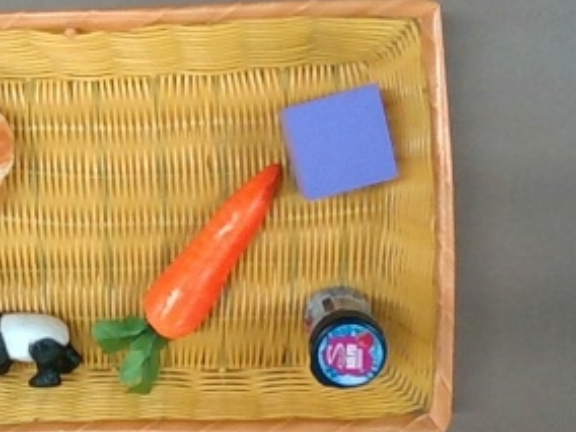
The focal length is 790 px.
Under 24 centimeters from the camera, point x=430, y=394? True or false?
false

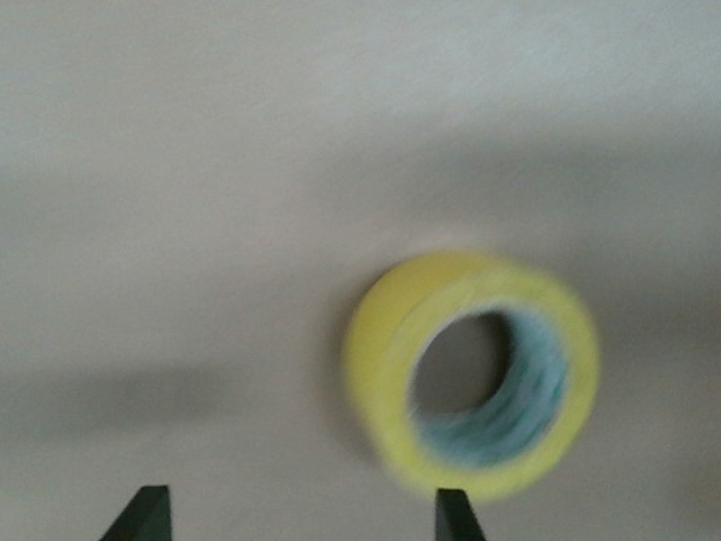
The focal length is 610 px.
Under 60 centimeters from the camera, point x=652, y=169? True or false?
true

